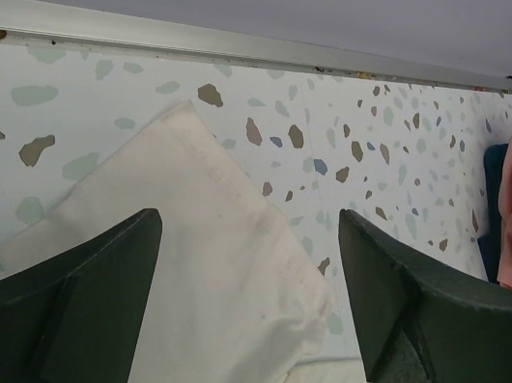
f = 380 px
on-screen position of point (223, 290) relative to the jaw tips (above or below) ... Below.
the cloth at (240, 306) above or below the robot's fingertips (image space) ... Below.
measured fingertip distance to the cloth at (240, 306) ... 0.116 meters.
